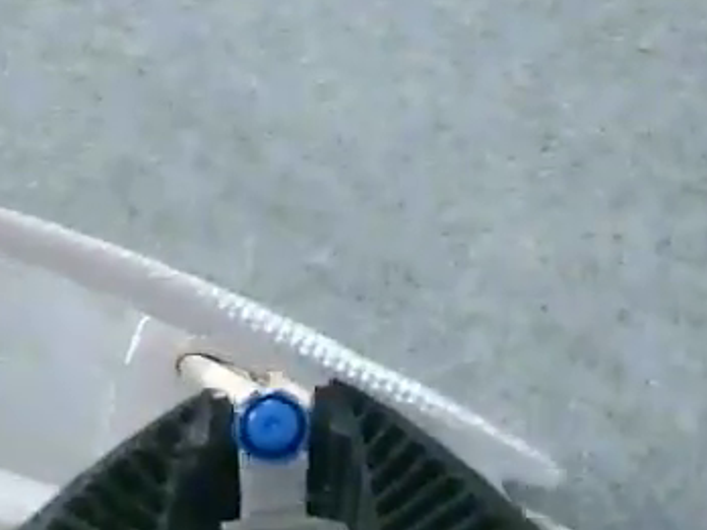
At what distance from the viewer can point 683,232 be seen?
355mm

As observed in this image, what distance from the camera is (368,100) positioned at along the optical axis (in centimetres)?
41.6

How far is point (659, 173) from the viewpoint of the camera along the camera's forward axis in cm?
37.3

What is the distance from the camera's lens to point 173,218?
39.0cm

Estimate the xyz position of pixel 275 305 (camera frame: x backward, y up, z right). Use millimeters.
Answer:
(-358, -16, -31)

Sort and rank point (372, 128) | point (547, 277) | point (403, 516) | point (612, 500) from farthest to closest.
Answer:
point (372, 128) > point (547, 277) > point (612, 500) > point (403, 516)

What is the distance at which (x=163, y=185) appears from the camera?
402 millimetres

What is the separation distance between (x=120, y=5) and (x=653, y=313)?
30.9cm

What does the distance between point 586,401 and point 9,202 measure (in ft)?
0.855

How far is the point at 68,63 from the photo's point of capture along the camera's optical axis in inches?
17.97

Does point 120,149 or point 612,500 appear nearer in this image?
point 612,500

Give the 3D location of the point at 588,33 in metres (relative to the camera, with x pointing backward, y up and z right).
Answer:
(-0.422, 0.104, 0.105)

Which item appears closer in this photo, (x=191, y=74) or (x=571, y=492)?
(x=571, y=492)

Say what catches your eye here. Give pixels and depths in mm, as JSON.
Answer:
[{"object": "blue pen", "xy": [273, 425], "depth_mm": 134}]

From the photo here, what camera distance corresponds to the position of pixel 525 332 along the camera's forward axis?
13.28 inches

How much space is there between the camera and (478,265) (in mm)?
357

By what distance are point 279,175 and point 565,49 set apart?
140 mm

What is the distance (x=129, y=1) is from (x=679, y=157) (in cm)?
28.3
